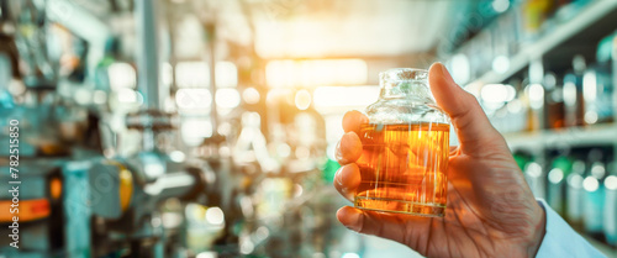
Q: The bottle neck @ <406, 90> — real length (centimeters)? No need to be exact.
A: 3 centimeters
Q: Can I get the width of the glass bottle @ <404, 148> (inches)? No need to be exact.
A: 2 inches
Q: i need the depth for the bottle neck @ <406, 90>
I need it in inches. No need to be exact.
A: 15 inches
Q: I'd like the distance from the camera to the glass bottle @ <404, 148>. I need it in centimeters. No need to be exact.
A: 36 centimeters
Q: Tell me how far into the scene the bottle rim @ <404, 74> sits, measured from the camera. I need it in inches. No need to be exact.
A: 15 inches
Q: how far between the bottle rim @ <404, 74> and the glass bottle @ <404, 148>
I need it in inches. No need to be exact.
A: 2 inches
